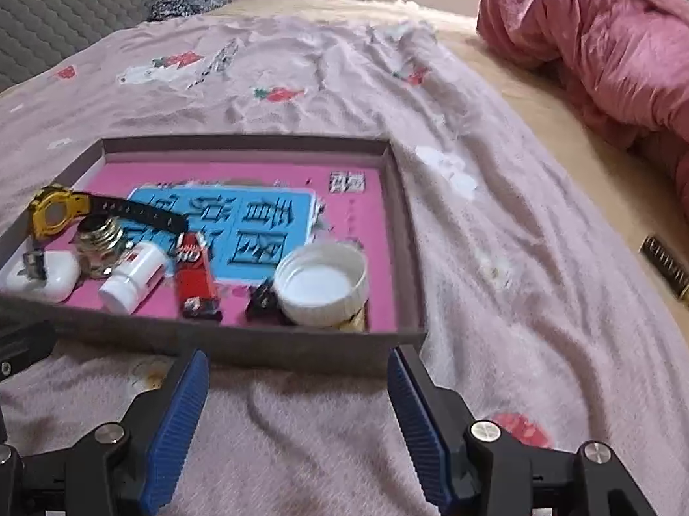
Prompt: Which of the white lid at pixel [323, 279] or the red lighter would a right-to-left scan of the image pass over second?
Response: The red lighter.

Prompt: Which side of the white lid, right or left in the camera view, faces away from the red lighter?
Response: Right.

